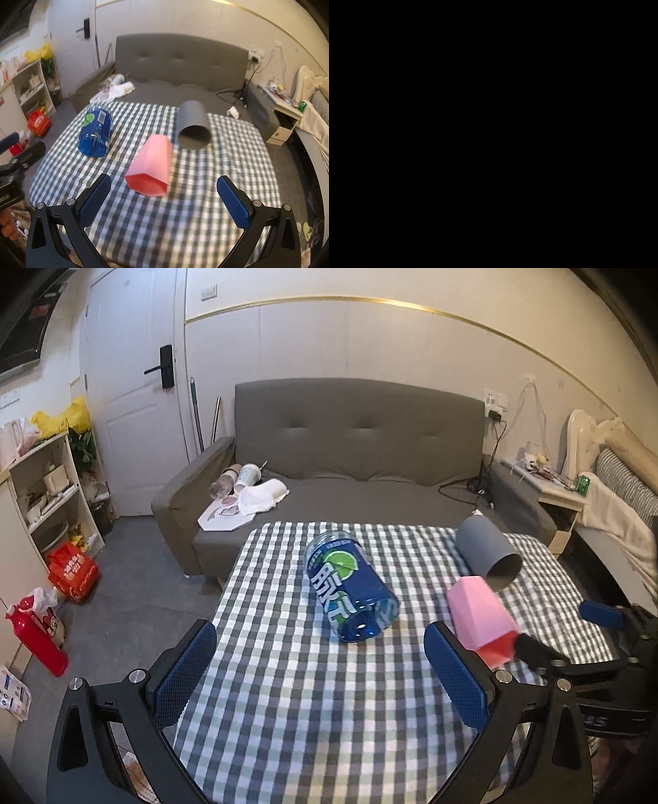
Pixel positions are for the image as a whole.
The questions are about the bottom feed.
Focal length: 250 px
The blue printed cup located at 350,587 less wide than 4 centimetres? no
Camera-to-checkered tablecloth located at 313,701 range in cm? 19.6
Can you tell me whether the blue printed cup located at 350,587 or the grey sofa located at 350,449 is closer to the camera? blue printed cup
How long is the blue printed cup located at 350,587 from one end to the other in cm? 12.3
